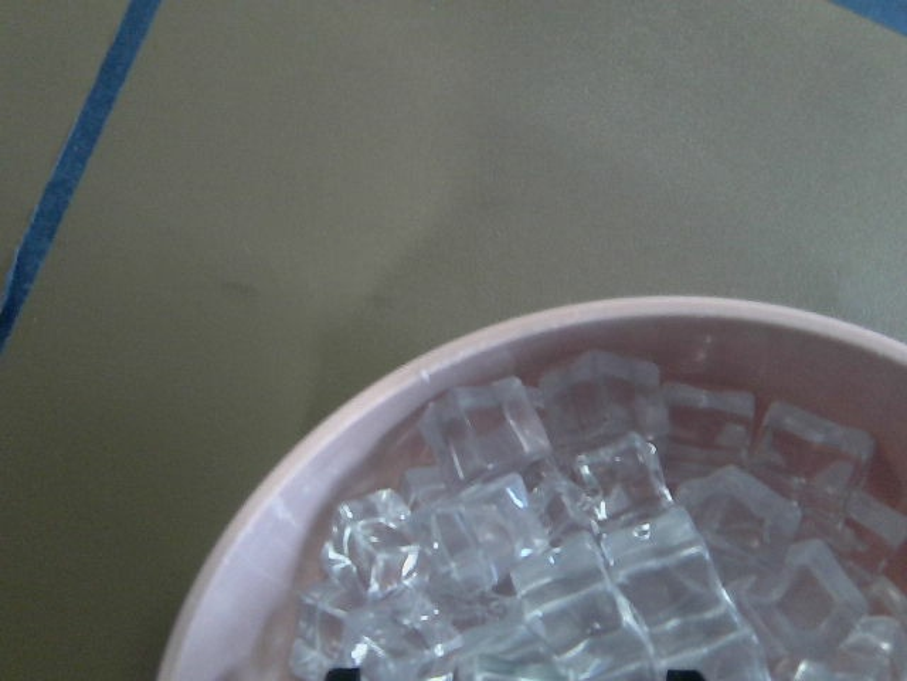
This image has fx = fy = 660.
the ice at column 747, row 524 span across: 2 cm
sensor-to-ice at column 747, row 524 distance: 16 cm
